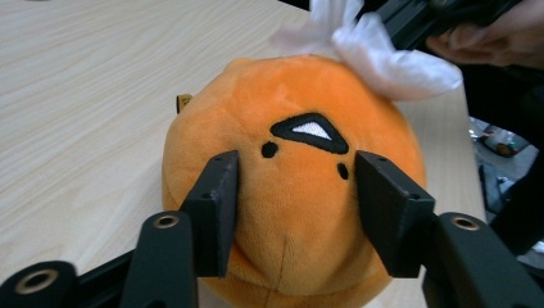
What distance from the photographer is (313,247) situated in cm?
8.4

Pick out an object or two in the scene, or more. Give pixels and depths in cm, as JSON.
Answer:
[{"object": "plush", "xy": [302, 102], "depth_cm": 10.2}]

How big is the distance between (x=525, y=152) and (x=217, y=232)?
6.446 feet

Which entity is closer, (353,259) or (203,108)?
(353,259)

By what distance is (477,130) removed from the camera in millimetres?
1457

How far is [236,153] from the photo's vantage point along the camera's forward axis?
9.5 cm

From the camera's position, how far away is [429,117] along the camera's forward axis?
298 millimetres

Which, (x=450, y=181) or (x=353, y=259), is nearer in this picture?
(x=353, y=259)

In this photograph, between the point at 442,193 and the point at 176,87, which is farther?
the point at 176,87

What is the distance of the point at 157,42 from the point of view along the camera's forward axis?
299mm

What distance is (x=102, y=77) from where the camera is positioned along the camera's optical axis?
24.3 cm

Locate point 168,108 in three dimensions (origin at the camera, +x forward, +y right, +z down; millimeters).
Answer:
(232, -86, -38)

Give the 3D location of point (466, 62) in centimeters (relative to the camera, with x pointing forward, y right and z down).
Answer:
(20.8, 14.7, -6.9)

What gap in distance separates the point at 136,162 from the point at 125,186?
0.021 m

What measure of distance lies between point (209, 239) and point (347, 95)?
7.2 centimetres

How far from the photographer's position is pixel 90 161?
0.183 metres

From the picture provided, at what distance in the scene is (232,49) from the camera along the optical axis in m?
0.319
